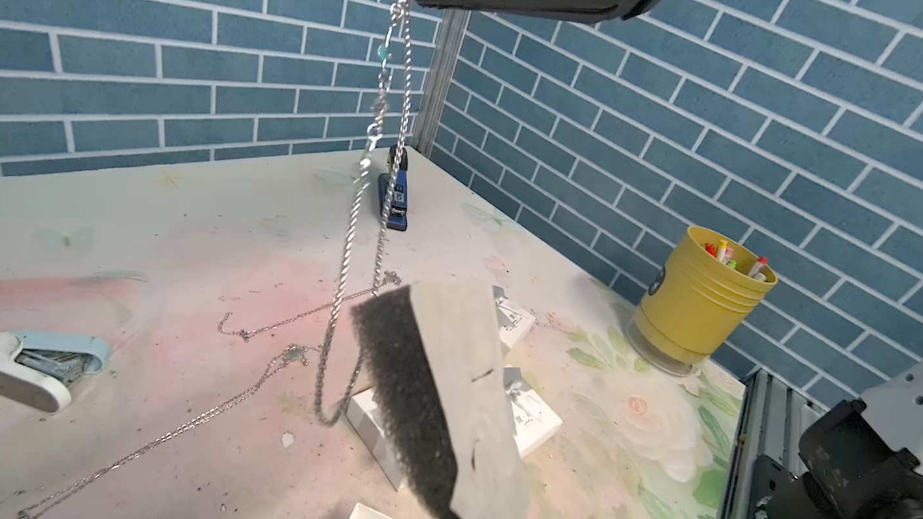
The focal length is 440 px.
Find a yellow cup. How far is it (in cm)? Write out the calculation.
Location: (699, 299)
Edges: (643, 354), (742, 246)
Size in the image = sqrt((742 - 643)**2 + (354 - 246)**2) = 147 px
Real size ~ 18.6 cm
Depth = focal length * real size / size in the image = 440 * 18.6 / 147 = 55.7 cm
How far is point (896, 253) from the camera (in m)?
0.555
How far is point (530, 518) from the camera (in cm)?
35.1
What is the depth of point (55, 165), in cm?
48.1
